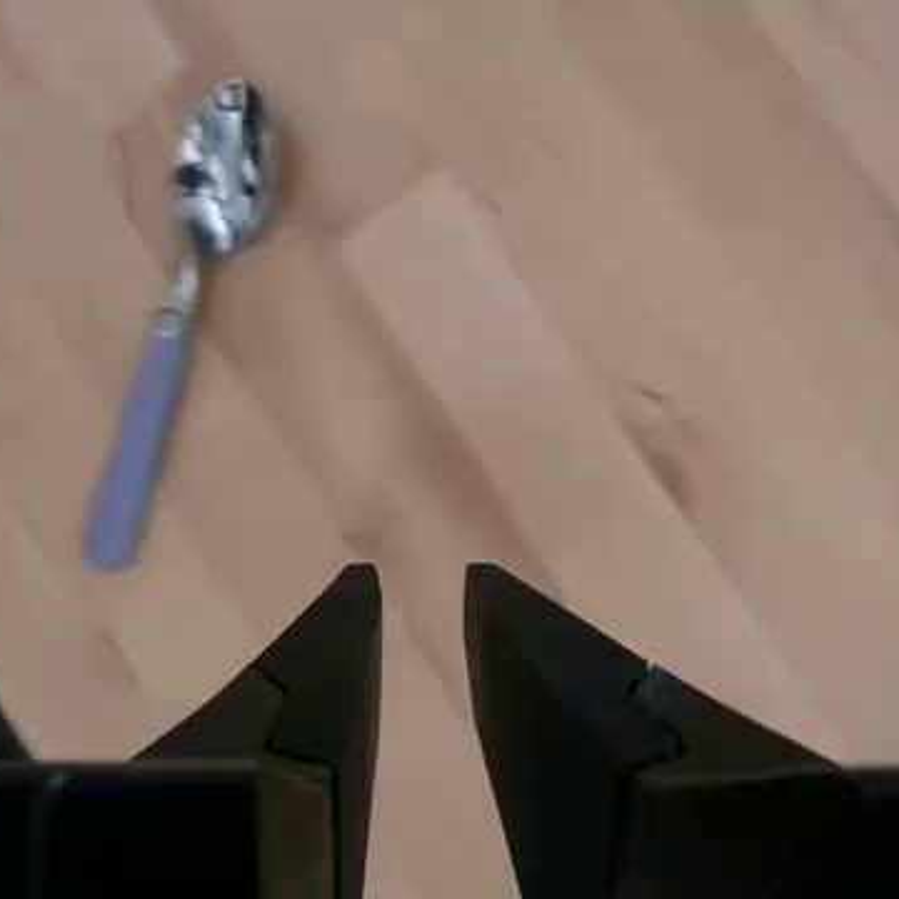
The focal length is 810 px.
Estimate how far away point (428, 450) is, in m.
0.254
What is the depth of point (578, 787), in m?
0.067
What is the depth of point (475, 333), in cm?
24.8
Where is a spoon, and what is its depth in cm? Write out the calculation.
Location: (176, 315)
Opposite edges: (130, 563), (248, 82)
Apparent size = √((248 - 130)² + (563 - 82)²) = 495 px
Physical size ≈ 16.0 cm
Distance = focal length · physical size / apparent size = 810 · 16.0 / 495 = 26.2 cm
